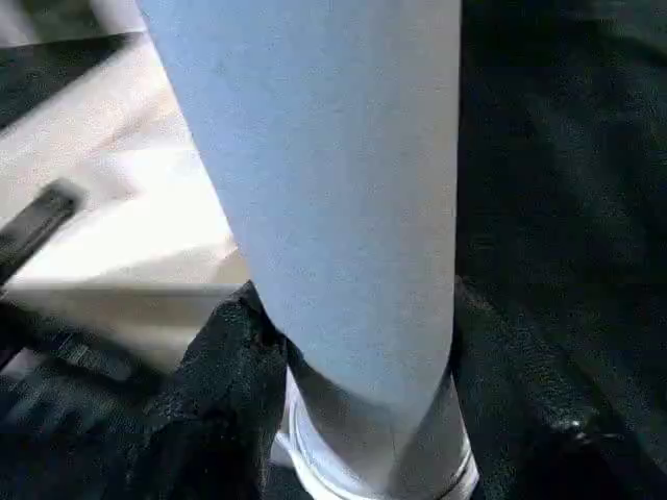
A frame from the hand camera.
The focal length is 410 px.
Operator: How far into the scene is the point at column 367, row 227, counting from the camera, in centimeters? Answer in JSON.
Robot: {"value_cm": 6.5}
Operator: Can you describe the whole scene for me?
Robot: A smooth, pale grey-white piece fills the centre, running from the top edge down between two dark textured gripper fingers, with a white curved rim near the bottom. On the left there are blurry, brightly lit cream surfaces and some dark shapes. The right side is mostly dark with little detail.
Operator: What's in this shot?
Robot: A close-up of a long, smooth pale grey-white piece running down the middle of the frame between two dark, rough-looking gripper fingers.
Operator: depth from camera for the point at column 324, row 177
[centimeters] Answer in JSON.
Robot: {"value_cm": 6.0}
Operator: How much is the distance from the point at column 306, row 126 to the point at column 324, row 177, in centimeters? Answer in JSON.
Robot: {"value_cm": 0.8}
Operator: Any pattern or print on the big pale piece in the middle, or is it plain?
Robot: Plain, no print visible
